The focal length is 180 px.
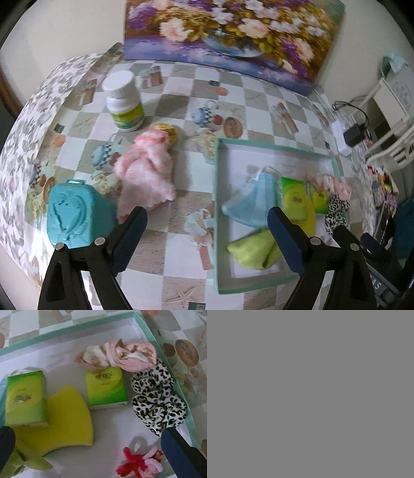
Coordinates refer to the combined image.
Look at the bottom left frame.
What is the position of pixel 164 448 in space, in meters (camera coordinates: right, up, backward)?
(0.040, -0.036, -0.106)

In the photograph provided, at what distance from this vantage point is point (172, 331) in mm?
274

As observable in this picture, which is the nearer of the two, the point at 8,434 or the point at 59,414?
the point at 8,434

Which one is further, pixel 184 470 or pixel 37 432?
pixel 37 432

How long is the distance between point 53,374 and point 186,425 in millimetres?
195

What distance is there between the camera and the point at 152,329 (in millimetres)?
275

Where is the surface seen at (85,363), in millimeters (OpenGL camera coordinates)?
(-22, 38, -215)

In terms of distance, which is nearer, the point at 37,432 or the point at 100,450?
the point at 37,432

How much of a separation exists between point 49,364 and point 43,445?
12.4 centimetres

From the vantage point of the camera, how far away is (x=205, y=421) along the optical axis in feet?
0.727

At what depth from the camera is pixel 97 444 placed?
0.213 metres

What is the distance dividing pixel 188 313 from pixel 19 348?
31.6cm

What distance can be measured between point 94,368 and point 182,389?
0.132 m

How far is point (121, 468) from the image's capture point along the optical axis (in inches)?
7.44

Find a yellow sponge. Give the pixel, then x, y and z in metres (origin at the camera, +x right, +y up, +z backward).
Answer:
[68,423], at (-0.039, -0.033, -0.191)

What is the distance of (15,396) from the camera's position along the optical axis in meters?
0.178

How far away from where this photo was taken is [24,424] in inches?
6.67

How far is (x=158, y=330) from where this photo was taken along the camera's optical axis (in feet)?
0.902
